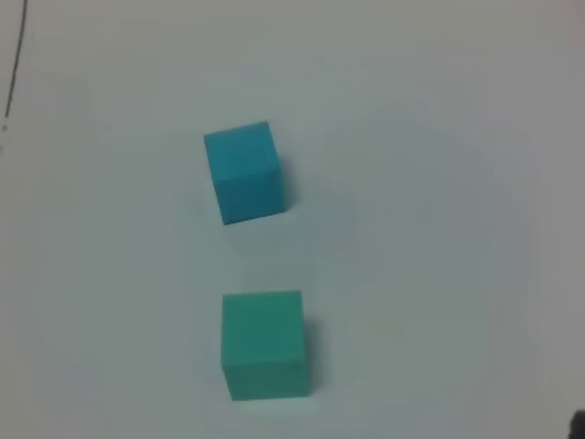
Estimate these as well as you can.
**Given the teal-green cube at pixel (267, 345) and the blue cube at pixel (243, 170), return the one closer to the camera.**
Closer: the teal-green cube

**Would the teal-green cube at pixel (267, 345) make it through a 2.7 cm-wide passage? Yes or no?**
no

